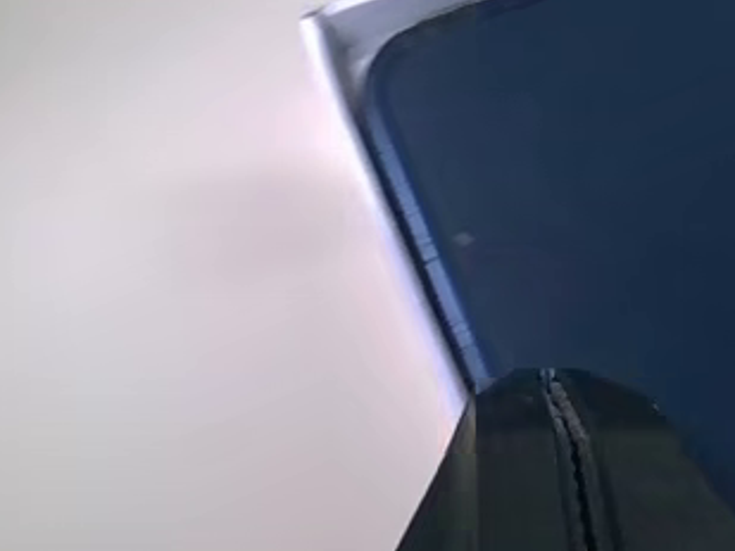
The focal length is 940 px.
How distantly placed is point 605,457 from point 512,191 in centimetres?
5.0

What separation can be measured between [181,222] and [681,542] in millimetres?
98

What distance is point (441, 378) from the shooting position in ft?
0.364

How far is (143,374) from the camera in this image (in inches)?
5.36

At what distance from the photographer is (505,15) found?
0.124 meters

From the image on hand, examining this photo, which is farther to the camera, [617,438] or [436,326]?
[436,326]

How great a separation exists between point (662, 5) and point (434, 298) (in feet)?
0.166

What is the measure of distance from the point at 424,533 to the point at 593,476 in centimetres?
1.4

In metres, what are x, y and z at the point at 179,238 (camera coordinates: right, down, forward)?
(-0.027, -0.005, 0.142)

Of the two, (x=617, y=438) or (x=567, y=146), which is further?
(x=567, y=146)

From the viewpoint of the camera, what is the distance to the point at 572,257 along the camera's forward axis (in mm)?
110

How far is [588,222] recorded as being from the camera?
112 millimetres

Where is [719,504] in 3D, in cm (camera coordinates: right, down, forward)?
(2.6, 1.7, 6.6)

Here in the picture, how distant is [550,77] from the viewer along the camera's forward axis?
0.393 feet

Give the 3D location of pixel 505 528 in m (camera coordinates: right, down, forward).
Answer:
(0.010, 0.018, 0.067)

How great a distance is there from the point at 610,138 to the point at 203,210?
0.062 meters

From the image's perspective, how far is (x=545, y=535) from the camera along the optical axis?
66 mm

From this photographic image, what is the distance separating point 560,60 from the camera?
12.1 cm

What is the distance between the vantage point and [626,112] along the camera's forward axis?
11.7cm

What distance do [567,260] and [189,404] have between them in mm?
57
